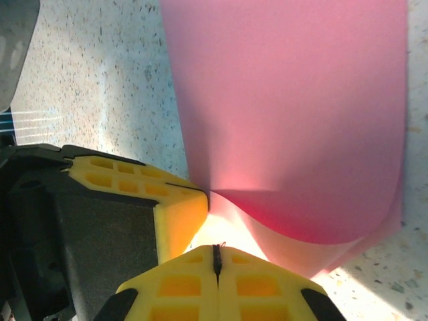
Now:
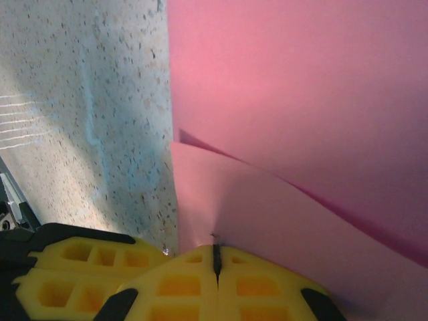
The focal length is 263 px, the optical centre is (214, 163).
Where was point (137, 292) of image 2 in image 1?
on the gripper
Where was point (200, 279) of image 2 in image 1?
on the gripper
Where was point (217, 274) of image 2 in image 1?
on the gripper
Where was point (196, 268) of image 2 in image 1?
on the gripper
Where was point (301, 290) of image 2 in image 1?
on the gripper
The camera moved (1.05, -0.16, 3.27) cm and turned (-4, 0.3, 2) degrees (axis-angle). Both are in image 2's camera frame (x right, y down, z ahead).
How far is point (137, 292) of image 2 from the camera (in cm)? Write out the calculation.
Same point in image 1: it moves with the camera, so can't triangulate
Depth ≈ 6.1 cm
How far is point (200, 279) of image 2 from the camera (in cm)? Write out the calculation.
Same point in image 1: it moves with the camera, so can't triangulate
Depth ≈ 6.8 cm
